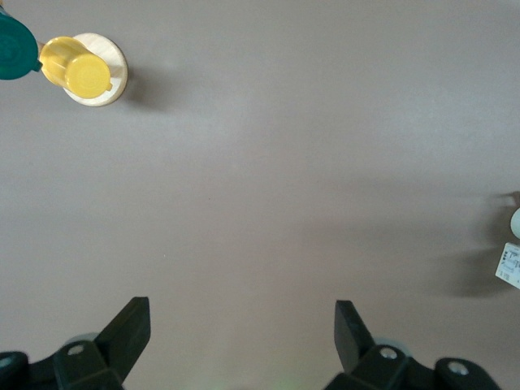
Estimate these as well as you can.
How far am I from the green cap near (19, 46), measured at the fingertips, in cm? 44.1 cm
